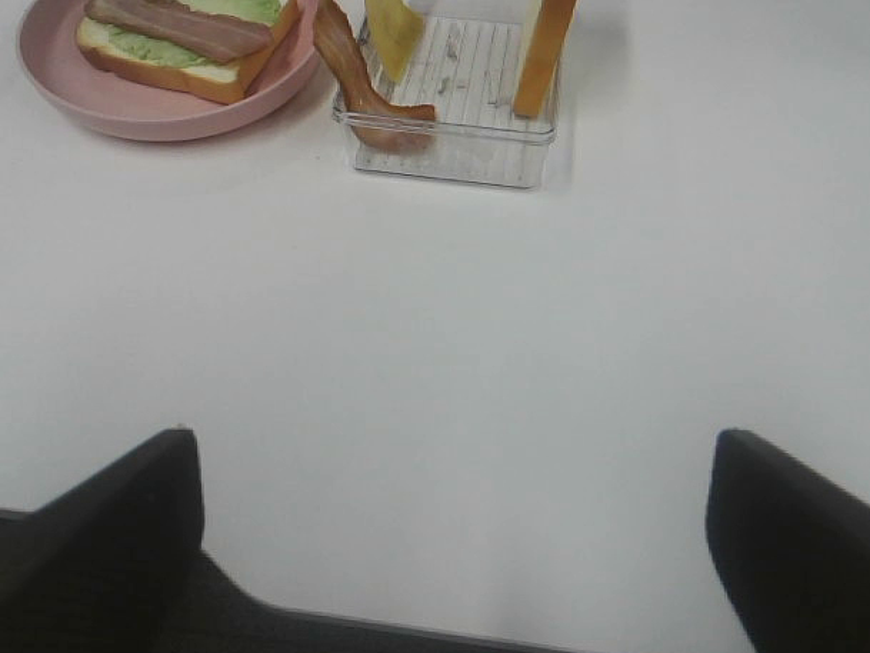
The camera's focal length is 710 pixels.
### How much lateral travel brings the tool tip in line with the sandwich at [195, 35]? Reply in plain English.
Lining my fingers up with the sandwich at [195, 35] takes a sideways move of 16.3 cm left.

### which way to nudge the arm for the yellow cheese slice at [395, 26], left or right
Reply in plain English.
The yellow cheese slice at [395, 26] lies to the gripper's left.

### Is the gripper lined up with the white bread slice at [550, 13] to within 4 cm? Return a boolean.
False

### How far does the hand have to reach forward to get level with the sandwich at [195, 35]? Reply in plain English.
The remaining forward travel before the fingers are even with the sandwich at [195, 35] is 40.2 cm.

